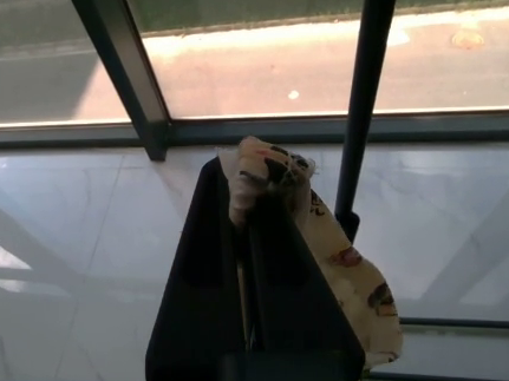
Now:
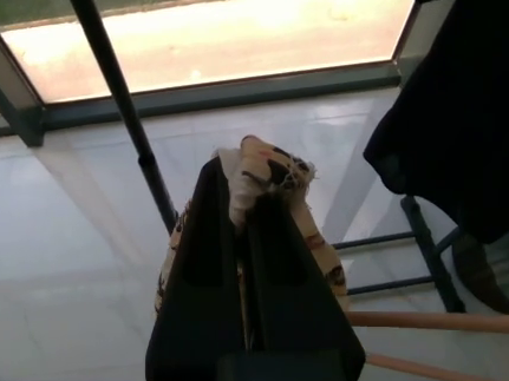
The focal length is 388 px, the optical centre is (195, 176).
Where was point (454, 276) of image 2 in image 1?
out of view
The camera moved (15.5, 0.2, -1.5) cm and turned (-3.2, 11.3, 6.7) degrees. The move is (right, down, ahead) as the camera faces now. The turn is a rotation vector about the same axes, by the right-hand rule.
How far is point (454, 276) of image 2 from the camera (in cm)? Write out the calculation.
Same point in image 1: out of view, so can't triangulate
Estimated depth ≈ 111.5 cm
